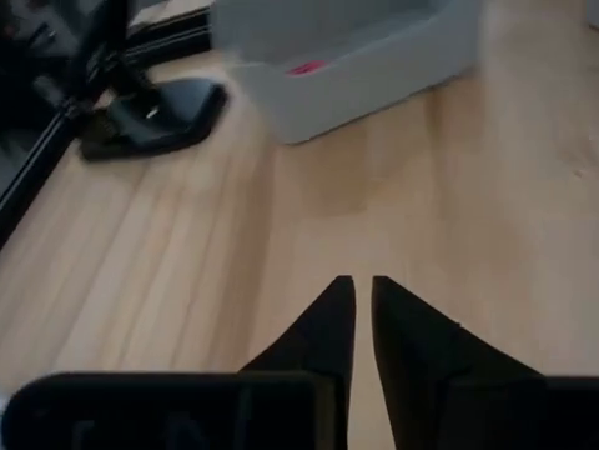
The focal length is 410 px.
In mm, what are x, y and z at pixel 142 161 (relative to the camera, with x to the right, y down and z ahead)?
(-147, -59, 394)

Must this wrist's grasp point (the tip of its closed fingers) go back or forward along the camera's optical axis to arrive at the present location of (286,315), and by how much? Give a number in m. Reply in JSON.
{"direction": "forward", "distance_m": 0.131}

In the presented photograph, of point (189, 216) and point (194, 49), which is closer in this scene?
point (189, 216)

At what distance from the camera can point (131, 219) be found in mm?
347

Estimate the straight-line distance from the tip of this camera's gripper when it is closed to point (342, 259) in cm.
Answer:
13.9

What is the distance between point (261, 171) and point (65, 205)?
0.205 metres

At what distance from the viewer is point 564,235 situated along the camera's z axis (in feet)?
0.671

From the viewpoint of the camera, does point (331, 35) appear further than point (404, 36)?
Yes

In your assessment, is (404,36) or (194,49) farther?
(194,49)

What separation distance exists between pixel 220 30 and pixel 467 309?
0.908 feet

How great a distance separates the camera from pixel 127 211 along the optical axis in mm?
355

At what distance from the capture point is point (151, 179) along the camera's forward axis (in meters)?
0.372

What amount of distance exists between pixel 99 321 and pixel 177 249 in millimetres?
72

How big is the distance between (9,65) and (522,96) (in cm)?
227.0

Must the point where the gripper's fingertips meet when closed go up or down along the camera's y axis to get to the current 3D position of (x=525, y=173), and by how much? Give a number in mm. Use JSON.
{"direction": "up", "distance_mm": 52}

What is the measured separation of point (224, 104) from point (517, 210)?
0.947ft

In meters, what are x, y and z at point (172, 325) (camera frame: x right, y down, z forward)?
(-0.081, 0.065, 0.266)

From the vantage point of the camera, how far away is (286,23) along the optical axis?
36.8cm

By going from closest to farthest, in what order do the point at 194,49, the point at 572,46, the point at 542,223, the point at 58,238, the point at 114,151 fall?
the point at 542,223
the point at 572,46
the point at 58,238
the point at 114,151
the point at 194,49

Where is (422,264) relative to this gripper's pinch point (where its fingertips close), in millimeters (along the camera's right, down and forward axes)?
(51, 2, 118)

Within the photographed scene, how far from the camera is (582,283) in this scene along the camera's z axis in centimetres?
18.8

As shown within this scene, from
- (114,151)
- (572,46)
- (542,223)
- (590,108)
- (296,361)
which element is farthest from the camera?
(114,151)

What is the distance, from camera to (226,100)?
40.5cm

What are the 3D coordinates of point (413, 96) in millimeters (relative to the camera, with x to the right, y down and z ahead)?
(90, -100, 310)

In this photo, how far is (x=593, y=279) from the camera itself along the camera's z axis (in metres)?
0.187

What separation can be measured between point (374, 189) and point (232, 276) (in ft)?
0.365

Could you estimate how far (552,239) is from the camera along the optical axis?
206mm
